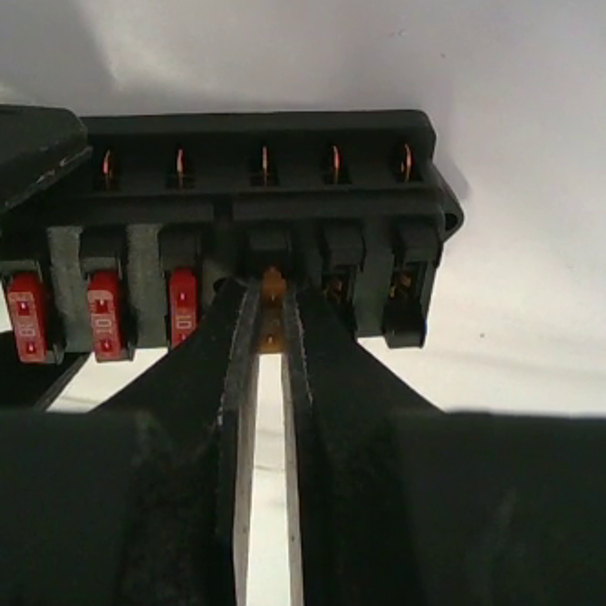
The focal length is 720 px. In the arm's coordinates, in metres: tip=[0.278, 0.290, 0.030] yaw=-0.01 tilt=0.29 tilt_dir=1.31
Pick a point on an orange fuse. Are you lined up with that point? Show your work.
Orange fuse: at (272, 283)
Spot straight below the gripper: (250, 212)
Offset right in the picture ≈ 0.003 m
Offset up in the picture ≈ 0.007 m, after correcting for the viewing angle (in raw pixels, the point is below the landing spot)
Picture right, in the arm's axes = (cos(yaw), sin(yaw)) = (cos(-0.01), sin(-0.01)) = (1.000, -0.010)
Picture up, in the arm's axes = (-sin(yaw), cos(yaw)) = (0.010, 1.000)
Move = offset right × picture right + offset up × picture up = 0.003 × (1.000, -0.010) + 0.007 × (0.010, 1.000) = (0.003, 0.007) m
Target = tip + move = (0.278, 0.290) + (0.003, 0.007) = (0.281, 0.297) m
Length of the move = √(0.003² + 0.007²) = 0.008 m
Lined up (within 0.02 m)? 0.008 < 0.02, so yes
